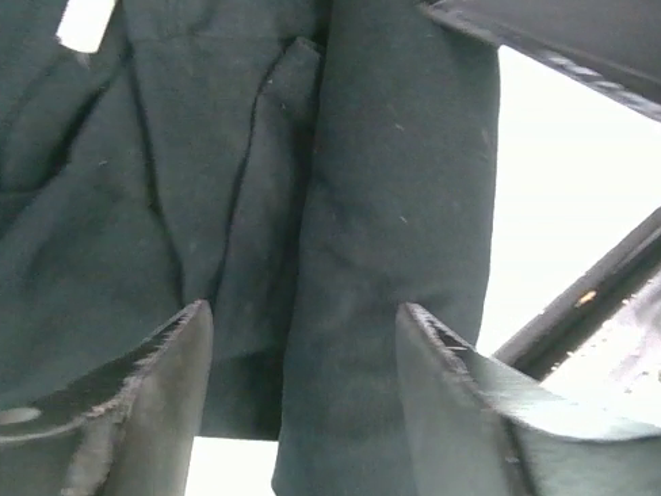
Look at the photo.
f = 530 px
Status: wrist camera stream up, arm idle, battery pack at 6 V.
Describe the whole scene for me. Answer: Dark, greenish-black fabric with folds and seams fills most of the view, over a bright white background. Two gripper fingers reach in from the bottom corners. Dark bar-like parts cross the right side, and a small white piece sits near the top left.
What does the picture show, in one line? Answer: A close-up of dark, creased fabric on a white surface, with two gripper fingers at the bottom edge.
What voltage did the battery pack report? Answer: 6 V
If the gripper were to line up with the point at (386, 168), would it shift left or right? Answer: I'm going with right.
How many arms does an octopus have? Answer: An octopus has eight arms.
